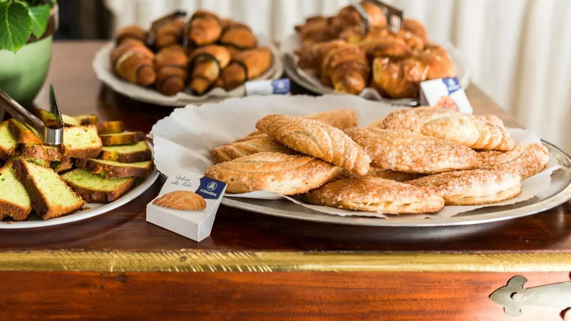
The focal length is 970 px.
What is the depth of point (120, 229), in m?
1.063
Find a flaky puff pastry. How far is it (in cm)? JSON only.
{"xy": [376, 196], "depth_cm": 103.1}
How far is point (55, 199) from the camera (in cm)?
106.5
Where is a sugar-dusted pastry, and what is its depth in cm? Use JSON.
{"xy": [273, 173], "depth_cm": 105.1}
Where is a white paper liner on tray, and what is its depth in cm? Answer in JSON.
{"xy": [242, 118], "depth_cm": 128.3}
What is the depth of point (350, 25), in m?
1.644
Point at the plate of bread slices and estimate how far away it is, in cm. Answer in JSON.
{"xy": [33, 174], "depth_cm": 107.8}
